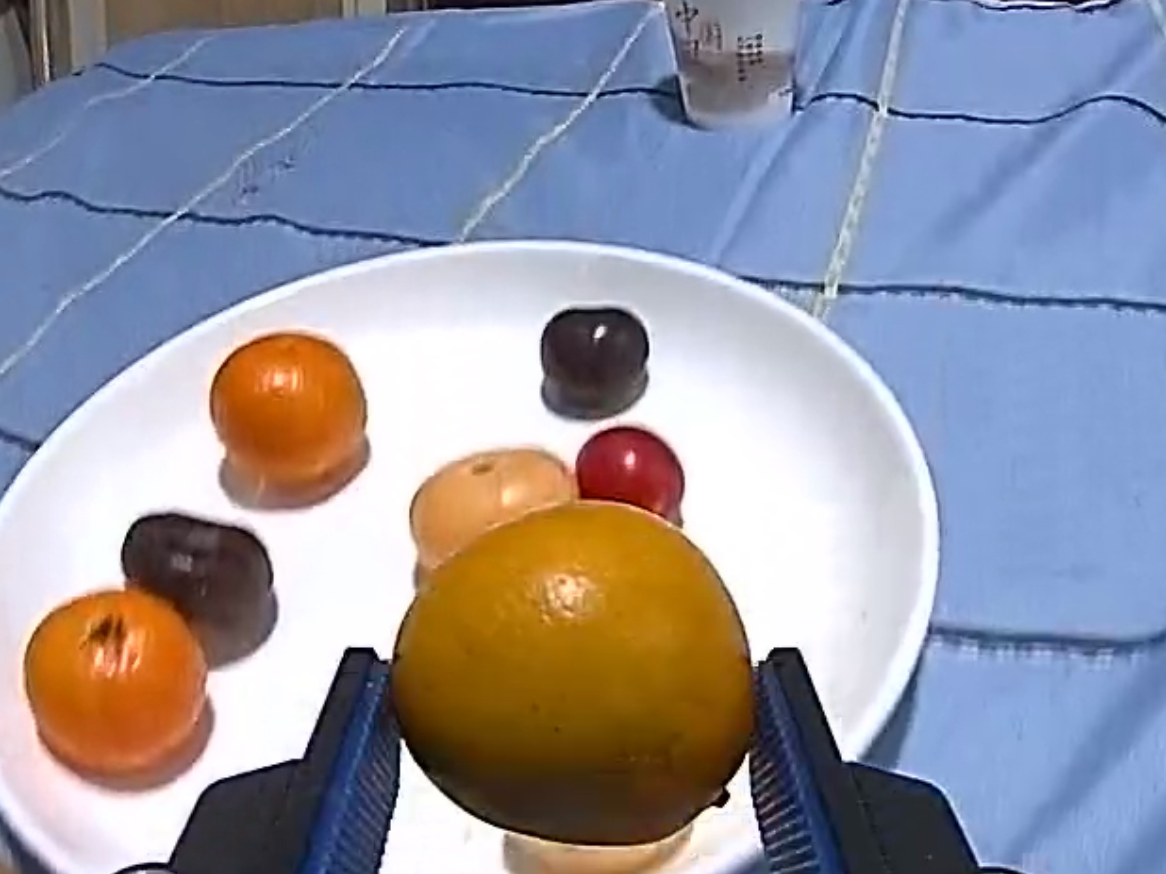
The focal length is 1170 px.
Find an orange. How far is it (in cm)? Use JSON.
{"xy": [572, 699], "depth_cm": 10.6}
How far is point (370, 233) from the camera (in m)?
0.50
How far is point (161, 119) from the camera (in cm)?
64.7
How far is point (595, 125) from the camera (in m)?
0.57
